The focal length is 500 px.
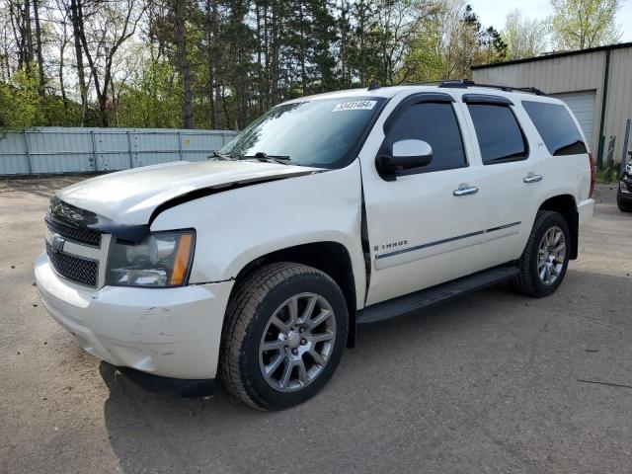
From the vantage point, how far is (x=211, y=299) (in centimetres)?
253

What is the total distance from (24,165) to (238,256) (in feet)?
70.3

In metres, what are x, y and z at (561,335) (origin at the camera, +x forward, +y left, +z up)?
(4.05, -1.97, -0.79)

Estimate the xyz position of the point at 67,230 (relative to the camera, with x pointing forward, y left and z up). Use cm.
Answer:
(288, 142, 4)

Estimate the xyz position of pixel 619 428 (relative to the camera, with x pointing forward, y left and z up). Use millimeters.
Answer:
(2758, -1665, -1048)

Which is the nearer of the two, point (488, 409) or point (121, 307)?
point (121, 307)

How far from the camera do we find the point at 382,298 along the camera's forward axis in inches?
139

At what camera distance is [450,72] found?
1886 inches

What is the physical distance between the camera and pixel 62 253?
2.88 metres

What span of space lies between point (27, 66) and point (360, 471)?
28.9 meters

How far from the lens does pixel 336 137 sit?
3.47 meters

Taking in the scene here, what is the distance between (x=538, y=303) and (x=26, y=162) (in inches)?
838

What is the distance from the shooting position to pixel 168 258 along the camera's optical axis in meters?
2.48

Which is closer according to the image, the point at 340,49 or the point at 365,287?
the point at 365,287

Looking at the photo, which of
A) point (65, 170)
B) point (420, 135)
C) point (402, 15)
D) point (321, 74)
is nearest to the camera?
point (420, 135)

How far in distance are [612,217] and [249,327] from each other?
9.58 m

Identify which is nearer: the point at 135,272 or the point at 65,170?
the point at 135,272

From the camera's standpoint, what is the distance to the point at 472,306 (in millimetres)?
4781

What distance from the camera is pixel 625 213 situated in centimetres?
1045

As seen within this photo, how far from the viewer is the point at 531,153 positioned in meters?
4.58

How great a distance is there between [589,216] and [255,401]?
4310 millimetres

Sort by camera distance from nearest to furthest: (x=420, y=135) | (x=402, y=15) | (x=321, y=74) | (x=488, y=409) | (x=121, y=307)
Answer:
(x=121, y=307)
(x=488, y=409)
(x=420, y=135)
(x=321, y=74)
(x=402, y=15)

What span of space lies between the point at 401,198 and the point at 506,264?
182 centimetres
